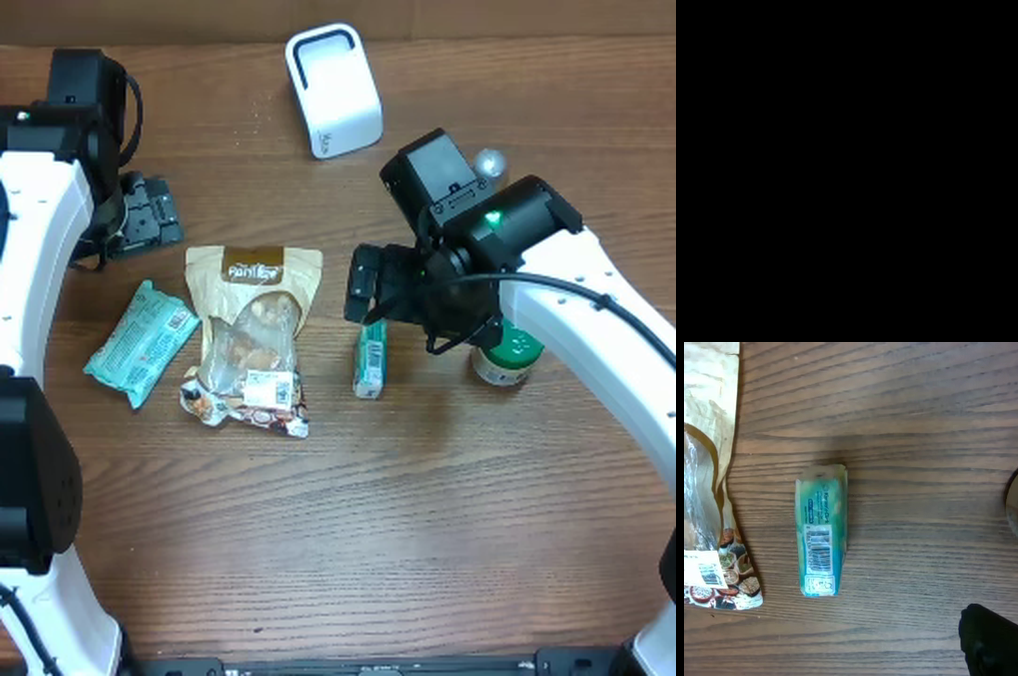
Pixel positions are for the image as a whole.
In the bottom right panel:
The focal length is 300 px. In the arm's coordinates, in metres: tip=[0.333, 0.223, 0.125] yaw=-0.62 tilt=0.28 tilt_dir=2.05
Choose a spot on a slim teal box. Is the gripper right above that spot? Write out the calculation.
Slim teal box: at (821, 535)
Spot straight below the gripper: (863, 503)
Error right in the picture ≈ -0.018 m
Error up in the picture ≈ -0.006 m
Picture right, in the arm's axes = (cos(yaw), sin(yaw)) = (cos(-0.62), sin(-0.62)) = (0.814, -0.581)
Picture up, in the arm's axes = (-sin(yaw), cos(yaw)) = (0.581, 0.814)
Move = error right × picture right + error up × picture up = -0.018 × (0.814, -0.581) + (-0.006) × (0.581, 0.814) = (-0.018, 0.006) m
Goal = tip + move = (0.333, 0.223) + (-0.018, 0.006) = (0.315, 0.229) m
Distance to move = √((-0.018)² + 0.006²) = 0.019 m
Lined up (within 0.02 m)? 0.019 < 0.02, so yes
